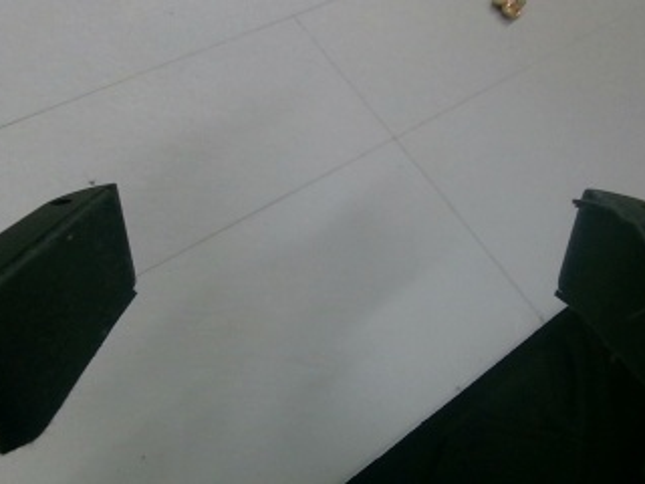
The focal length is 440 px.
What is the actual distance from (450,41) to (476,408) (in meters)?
0.19

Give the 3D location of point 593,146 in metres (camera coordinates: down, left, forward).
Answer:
(-0.049, -0.139, 0.225)

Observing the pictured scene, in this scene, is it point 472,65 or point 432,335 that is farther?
point 472,65

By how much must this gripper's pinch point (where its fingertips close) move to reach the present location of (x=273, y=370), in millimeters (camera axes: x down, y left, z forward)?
(41, 27, 49)

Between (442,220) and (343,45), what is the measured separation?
0.363 ft

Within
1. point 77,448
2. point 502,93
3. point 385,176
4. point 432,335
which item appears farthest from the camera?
point 502,93

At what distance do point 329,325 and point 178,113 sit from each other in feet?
0.39

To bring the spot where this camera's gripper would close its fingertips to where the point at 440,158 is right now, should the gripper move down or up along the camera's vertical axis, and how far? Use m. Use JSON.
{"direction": "up", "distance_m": 0.047}

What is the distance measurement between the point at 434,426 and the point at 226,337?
0.278 ft

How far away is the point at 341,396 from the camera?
161mm

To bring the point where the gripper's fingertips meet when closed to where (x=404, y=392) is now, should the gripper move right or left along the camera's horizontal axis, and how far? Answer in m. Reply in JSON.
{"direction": "right", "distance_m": 0.022}

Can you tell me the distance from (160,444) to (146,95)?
151 millimetres

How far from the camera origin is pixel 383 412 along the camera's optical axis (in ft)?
0.53

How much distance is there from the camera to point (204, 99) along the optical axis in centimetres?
20.6

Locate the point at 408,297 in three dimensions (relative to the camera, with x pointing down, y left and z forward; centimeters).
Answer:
(2.3, -3.5, 18.0)

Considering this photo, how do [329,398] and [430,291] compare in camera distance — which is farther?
[430,291]

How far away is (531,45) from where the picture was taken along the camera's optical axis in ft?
0.82

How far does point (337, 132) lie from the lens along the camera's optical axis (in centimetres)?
20.9

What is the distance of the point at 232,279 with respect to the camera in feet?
0.57

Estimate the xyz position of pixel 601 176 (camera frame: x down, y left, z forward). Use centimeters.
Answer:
(-3.3, -13.9, 21.8)

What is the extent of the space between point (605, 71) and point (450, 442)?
0.728 feet

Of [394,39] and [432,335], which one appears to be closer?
[432,335]

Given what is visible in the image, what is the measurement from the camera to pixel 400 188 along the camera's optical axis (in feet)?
0.66

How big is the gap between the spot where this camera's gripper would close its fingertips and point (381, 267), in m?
0.07

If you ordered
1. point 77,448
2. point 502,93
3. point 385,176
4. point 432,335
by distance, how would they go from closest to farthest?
1. point 77,448
2. point 432,335
3. point 385,176
4. point 502,93

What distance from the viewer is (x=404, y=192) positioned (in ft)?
0.66

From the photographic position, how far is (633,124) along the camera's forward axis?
0.23 metres
